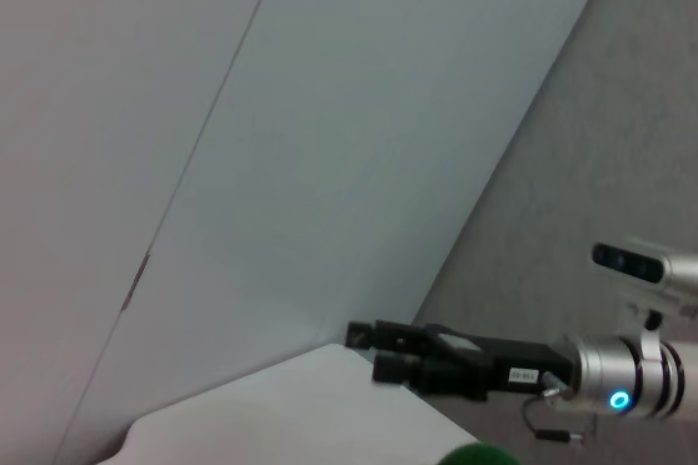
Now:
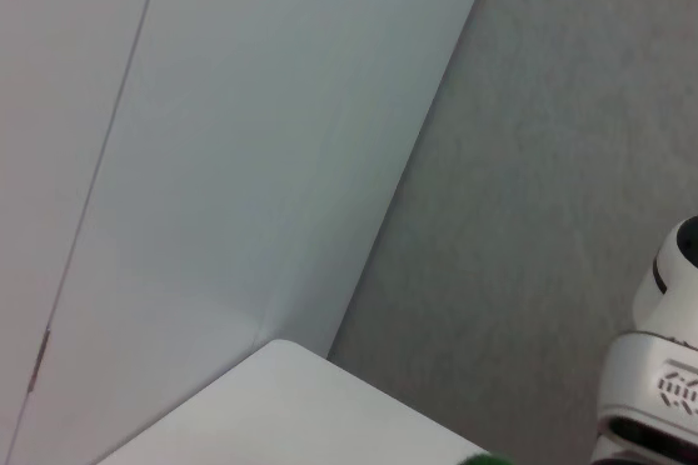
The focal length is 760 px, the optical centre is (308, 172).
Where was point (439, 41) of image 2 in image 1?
[521, 83]
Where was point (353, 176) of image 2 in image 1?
[425, 197]
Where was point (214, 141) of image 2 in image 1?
[308, 118]
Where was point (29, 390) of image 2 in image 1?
[122, 308]
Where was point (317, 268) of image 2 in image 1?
[380, 282]
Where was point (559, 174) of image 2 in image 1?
[630, 227]
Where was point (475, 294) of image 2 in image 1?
[535, 339]
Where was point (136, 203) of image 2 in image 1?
[236, 156]
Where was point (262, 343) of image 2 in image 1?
[318, 343]
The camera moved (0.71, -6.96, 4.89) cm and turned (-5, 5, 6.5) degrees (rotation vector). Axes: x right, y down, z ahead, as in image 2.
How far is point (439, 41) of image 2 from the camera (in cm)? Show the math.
Same point in image 1: (521, 83)
Lens distortion: small
Without the rotation = (521, 83) rotated by (5, -5, -6.5) degrees = (439, -2)
Shift in y = -2 - 41 = -43 px
Pixels from centre = -2 - 172 = -174 px
Depth = (focal length * move down - pixels from centre * move ahead) / shift = (760 * (-6.96) - (-174) * 4.89) / (-43) = (-5289.6 - (-850.86)) / (-43) = -4438.74 / (-43) = 103.2 cm
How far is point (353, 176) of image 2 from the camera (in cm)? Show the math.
Same point in image 1: (425, 197)
Lens distortion: small
Without the rotation = (425, 197) rotated by (5, -5, -6.5) degrees = (356, 121)
Shift in y = 121 - 176 = -55 px
Pixels from centre = 121 - 172 = -51 px
Depth = (focal length * move down - pixels from centre * move ahead) / shift = (760 * (-6.96) - (-51) * 4.89) / (-55) = (-5289.6 - (-249.39)) / (-55) = -5040.21 / (-55) = 91.6 cm
